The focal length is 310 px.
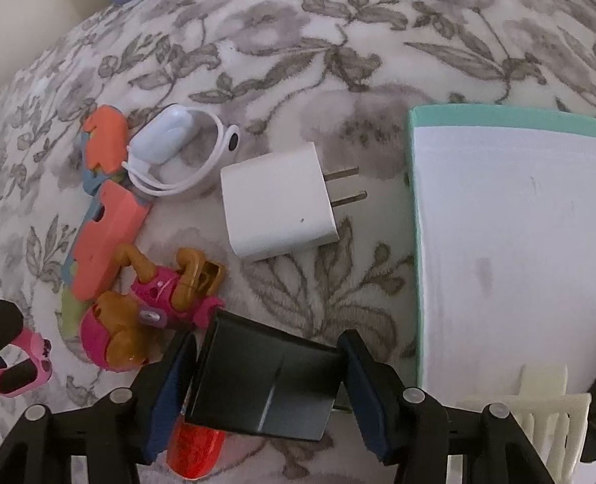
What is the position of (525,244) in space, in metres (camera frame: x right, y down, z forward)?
(0.104, 0.000, 0.112)

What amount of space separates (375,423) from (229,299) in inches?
3.52

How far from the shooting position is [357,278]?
0.129m

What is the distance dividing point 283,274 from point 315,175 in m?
0.047

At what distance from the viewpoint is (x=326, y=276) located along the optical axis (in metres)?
0.132

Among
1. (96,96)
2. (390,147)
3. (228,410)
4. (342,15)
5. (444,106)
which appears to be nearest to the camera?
(228,410)

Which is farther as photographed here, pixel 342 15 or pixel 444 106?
pixel 342 15

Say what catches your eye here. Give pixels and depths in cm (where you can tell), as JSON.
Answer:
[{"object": "white plug charger", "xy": [277, 202], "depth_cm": 11.7}, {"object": "black block", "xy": [265, 387], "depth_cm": 8.9}, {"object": "cream rack", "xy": [547, 417]}]

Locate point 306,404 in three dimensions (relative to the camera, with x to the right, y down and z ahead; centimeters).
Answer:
(0.4, 5.5, 9.4)

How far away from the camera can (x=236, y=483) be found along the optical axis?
0.377ft

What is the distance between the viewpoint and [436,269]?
0.395ft

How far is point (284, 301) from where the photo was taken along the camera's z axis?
0.133 m

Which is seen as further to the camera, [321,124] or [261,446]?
[321,124]

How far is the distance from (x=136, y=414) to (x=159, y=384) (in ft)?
0.039

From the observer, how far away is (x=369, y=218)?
0.134m

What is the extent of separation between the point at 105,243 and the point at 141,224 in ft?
0.078

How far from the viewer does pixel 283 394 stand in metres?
0.091

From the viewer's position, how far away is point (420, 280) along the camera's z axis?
9.4 cm
